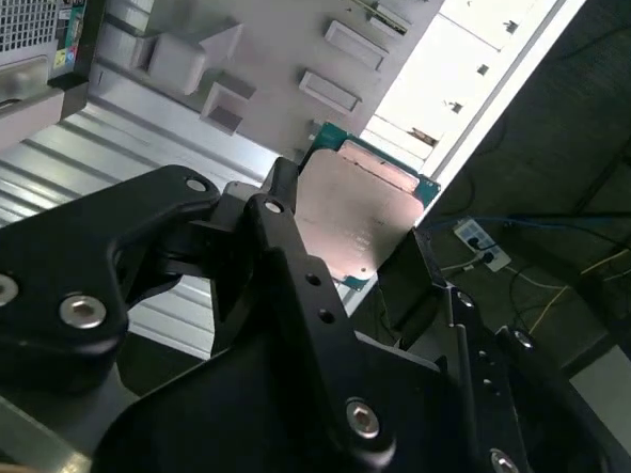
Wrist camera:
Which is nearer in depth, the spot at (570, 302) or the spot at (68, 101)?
spot at (68, 101)
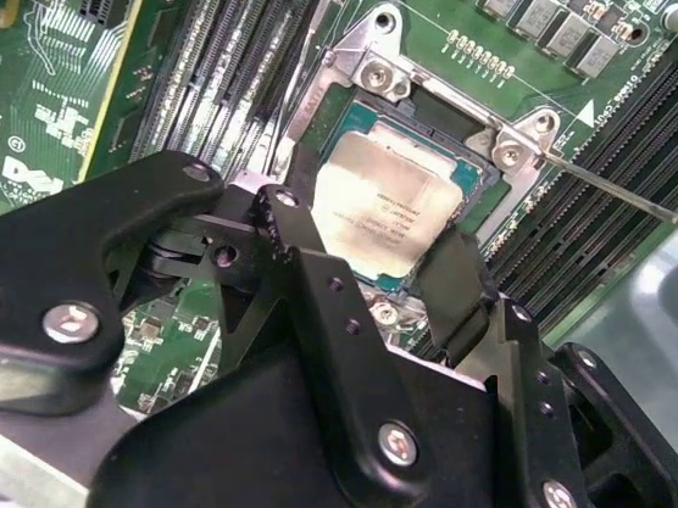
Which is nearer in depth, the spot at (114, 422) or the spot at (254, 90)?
spot at (114, 422)
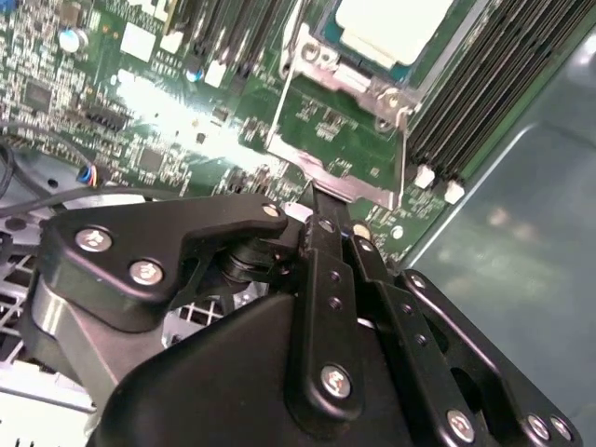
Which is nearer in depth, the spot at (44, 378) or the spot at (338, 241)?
spot at (338, 241)
